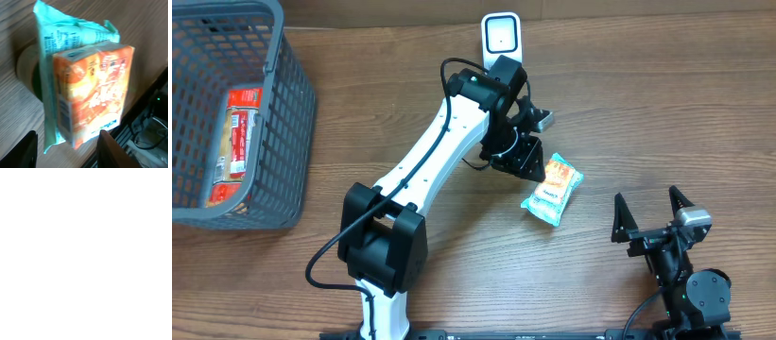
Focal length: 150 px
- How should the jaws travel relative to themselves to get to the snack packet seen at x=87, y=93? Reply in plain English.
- Head 1.6 cm to the right, 2.2 cm up and 1.8 cm forward.
